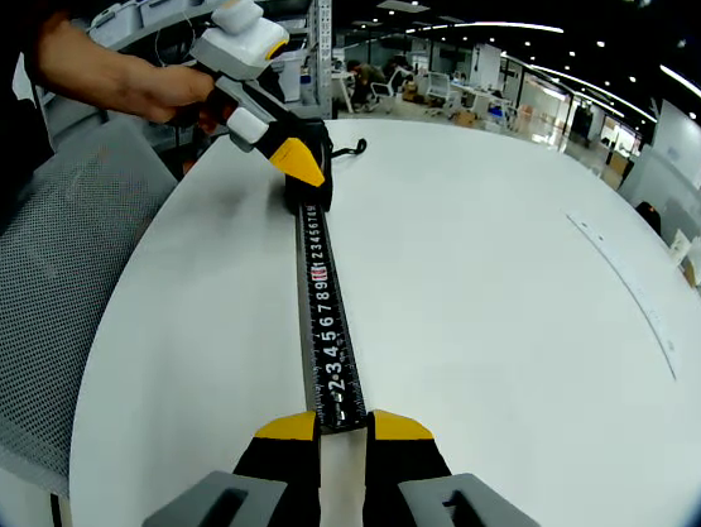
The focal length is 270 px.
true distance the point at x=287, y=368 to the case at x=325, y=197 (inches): 6
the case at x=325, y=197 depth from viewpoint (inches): 10
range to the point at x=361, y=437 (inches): 4
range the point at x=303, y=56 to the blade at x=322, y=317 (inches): 48
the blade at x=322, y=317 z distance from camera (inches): 6
